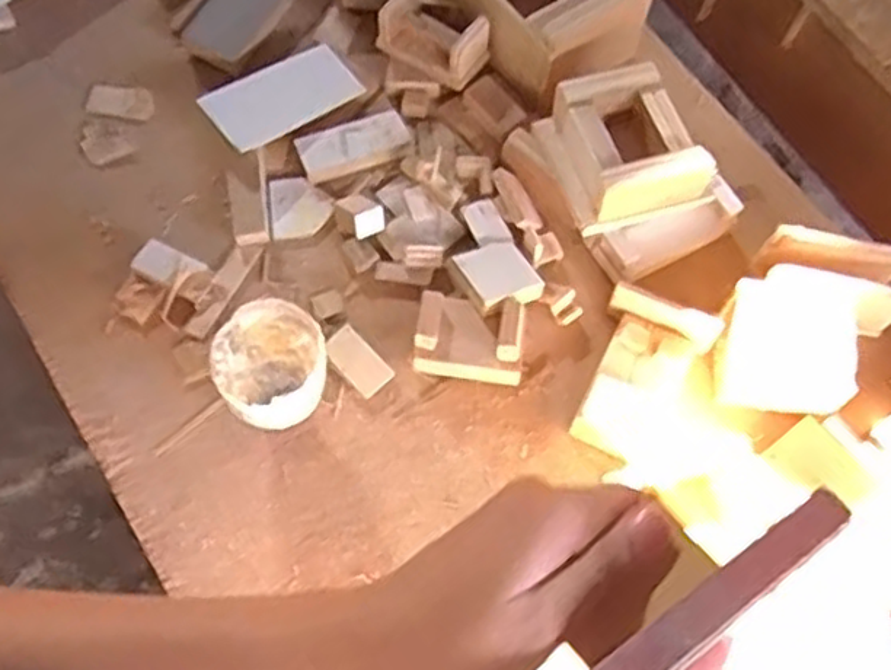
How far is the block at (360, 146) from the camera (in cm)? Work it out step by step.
Edge pixels: (302, 164), (410, 130)
Real size ≈ 8.4 cm
Apparent size = √((410 - 302)² + (164 - 130)²) = 113 px
Focal length ≈ 910 px
Depth = focal length × real size / apparent size = 910 × 8.4 / 113 = 67.6 cm
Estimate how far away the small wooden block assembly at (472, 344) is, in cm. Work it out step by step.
Edge pixels: (413, 352), (522, 367)
Real size ≈ 7.4 cm
Apparent size = √((522 - 413)² + (367 - 352)²) = 110 px
Depth = focal length × real size / apparent size = 910 × 7.4 / 110 = 61.2 cm
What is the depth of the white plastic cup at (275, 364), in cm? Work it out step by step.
Edge pixels: (268, 297), (268, 430)
Real size ≈ 8.2 cm
Apparent size = 430 - 297 = 133 px
Depth = focal length × real size / apparent size = 910 × 8.2 / 133 = 56.1 cm
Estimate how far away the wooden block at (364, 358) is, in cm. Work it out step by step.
Edge pixels: (331, 335), (382, 388)
Real size ≈ 4.9 cm
Apparent size = √((382 - 331)² + (388 - 335)²) = 74 px
Depth = focal length × real size / apparent size = 910 × 4.9 / 74 = 60.3 cm
